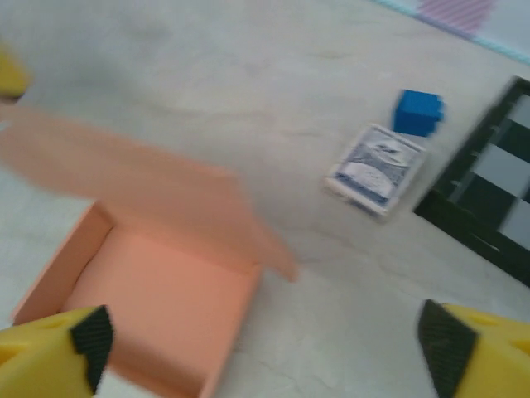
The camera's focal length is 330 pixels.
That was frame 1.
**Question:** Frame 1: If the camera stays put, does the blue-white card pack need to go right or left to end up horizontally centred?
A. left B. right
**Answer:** A

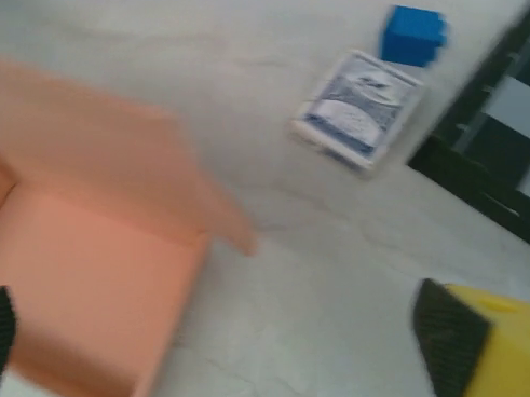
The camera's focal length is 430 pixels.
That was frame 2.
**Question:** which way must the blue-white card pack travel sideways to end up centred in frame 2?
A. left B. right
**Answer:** A

